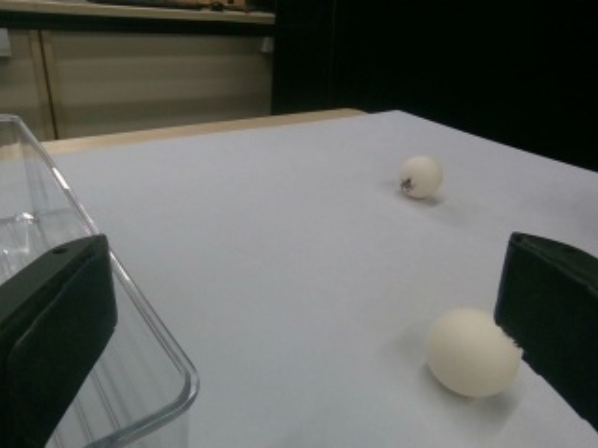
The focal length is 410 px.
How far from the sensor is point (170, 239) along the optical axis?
276 mm

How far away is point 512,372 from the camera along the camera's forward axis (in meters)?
0.185

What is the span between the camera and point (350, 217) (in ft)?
1.134

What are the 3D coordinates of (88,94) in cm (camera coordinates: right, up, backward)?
(-73.0, 45.2, -133.8)

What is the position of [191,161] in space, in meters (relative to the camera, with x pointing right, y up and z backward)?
(-0.109, 0.063, -0.399)

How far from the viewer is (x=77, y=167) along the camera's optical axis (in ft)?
1.149

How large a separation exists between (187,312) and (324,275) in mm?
93

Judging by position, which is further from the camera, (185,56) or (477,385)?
(185,56)

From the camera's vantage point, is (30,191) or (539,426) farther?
(30,191)

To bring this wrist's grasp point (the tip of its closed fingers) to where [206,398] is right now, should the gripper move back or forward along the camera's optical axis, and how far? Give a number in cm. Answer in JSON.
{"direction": "forward", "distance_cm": 6.0}

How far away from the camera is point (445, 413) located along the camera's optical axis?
7.45 inches

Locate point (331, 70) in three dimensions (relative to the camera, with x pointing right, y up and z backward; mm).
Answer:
(104, 502, -1329)

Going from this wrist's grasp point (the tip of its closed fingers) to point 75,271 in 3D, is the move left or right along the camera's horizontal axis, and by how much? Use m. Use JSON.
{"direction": "left", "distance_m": 0.038}

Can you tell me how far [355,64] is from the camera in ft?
4.147

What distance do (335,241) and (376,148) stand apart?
246 mm

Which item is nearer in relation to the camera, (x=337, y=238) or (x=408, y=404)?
(x=408, y=404)

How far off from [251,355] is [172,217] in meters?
0.145

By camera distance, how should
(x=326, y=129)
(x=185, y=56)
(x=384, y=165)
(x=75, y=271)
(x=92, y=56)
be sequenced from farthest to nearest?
(x=185, y=56)
(x=92, y=56)
(x=326, y=129)
(x=384, y=165)
(x=75, y=271)

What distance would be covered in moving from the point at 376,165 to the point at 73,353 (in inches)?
16.80

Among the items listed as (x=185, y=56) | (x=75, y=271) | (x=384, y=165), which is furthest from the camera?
(x=185, y=56)

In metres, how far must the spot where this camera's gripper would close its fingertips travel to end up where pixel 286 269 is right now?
0.156

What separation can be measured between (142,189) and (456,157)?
1.272 feet

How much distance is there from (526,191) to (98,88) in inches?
53.95

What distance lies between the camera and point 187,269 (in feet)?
0.821

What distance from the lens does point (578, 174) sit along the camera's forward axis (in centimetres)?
52.8

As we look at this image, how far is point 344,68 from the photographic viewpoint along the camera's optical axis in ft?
4.279

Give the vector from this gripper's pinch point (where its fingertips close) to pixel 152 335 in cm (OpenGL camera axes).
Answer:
(-4.3, -2.6, -0.2)
